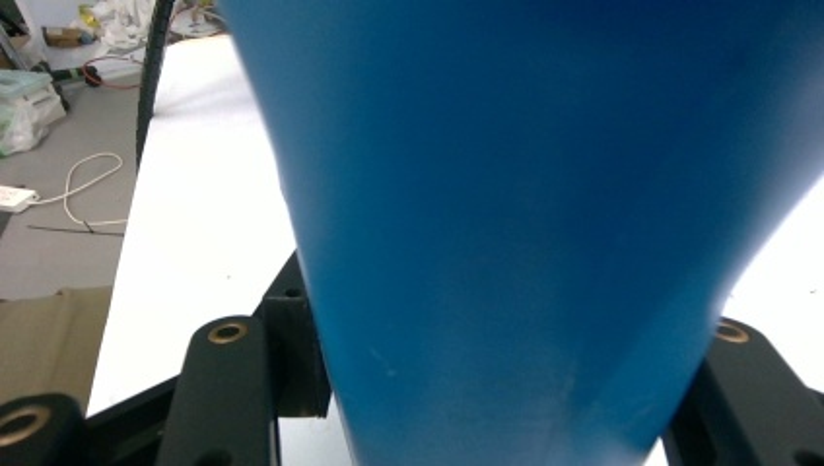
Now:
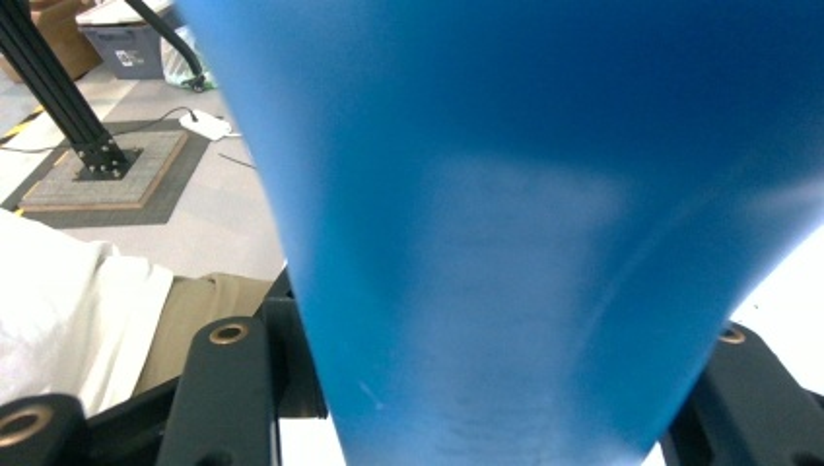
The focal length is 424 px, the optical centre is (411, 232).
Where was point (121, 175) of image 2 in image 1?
out of view
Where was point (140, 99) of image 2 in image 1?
out of view
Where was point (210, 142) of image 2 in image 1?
[12, 215]
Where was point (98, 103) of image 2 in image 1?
out of view
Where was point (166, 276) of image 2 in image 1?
out of view
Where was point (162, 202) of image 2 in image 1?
out of view
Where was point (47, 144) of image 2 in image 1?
out of view
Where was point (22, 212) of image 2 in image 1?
out of view
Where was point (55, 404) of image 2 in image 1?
on the gripper
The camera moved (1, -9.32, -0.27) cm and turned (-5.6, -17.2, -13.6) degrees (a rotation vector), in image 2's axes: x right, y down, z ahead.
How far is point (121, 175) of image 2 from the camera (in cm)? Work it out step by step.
Same point in image 1: out of view, so can't triangulate
Depth by eye: about 140.7 cm
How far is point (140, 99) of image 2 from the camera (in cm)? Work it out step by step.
Same point in image 1: out of view, so can't triangulate
Depth by eye: about 178.7 cm
